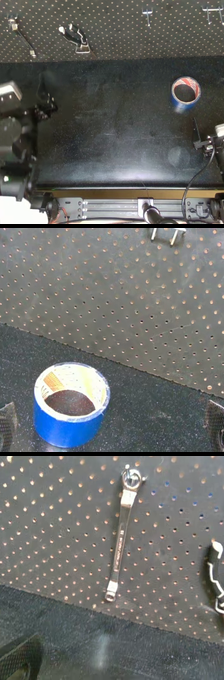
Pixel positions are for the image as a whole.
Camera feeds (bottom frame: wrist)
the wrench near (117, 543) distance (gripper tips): 19 cm
